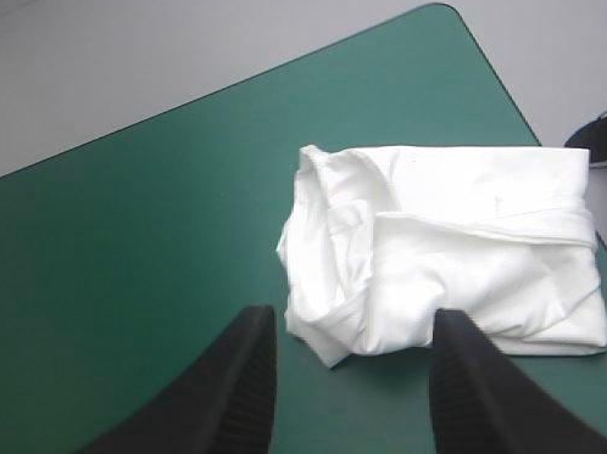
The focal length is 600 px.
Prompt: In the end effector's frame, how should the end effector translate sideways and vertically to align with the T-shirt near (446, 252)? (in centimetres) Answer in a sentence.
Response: Move the gripper 8 cm to the right and 14 cm down.

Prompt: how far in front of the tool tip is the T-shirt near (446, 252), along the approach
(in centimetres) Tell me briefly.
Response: Roughly 33 cm.

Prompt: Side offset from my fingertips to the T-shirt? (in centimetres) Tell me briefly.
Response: Best guess: 8 cm to the right.

